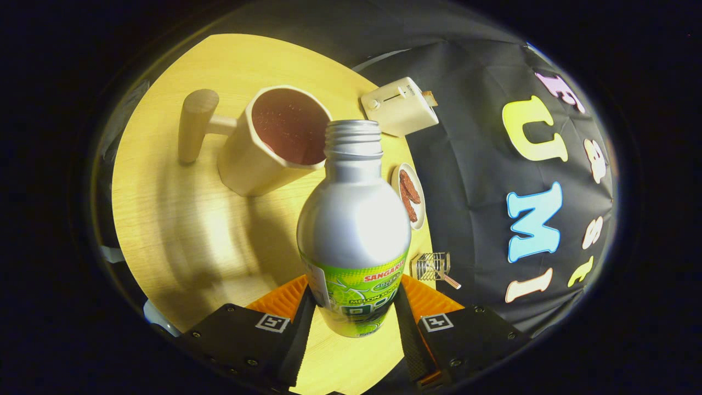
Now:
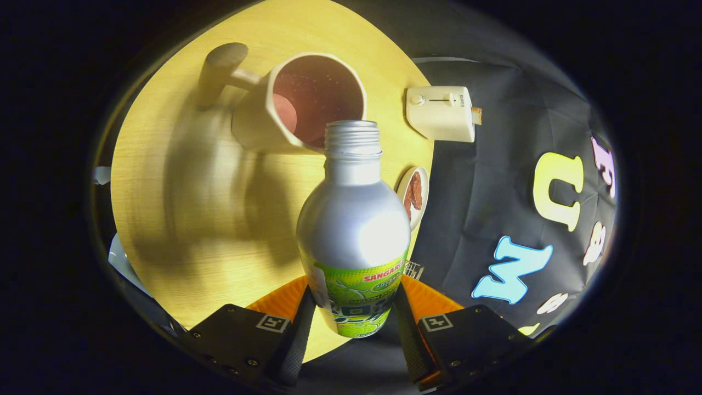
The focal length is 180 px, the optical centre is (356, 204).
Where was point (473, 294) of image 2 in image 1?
[509, 259]
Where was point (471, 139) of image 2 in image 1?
[436, 121]
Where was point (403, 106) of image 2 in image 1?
[363, 115]
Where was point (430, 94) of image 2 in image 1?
[382, 94]
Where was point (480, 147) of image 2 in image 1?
[447, 125]
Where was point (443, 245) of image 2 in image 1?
[459, 227]
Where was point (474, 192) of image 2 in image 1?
[462, 168]
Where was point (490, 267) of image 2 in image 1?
[512, 228]
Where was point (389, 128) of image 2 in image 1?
hidden
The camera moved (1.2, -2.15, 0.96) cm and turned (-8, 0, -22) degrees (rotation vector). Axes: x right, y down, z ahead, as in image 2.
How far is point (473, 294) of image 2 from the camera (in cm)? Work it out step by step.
Match in image 1: (509, 259)
Lens distortion: too large to triangulate
Depth ≈ 53.2 cm
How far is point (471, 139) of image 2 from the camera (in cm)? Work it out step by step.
Match in image 1: (436, 121)
Lens distortion: too large to triangulate
Depth ≈ 38.9 cm
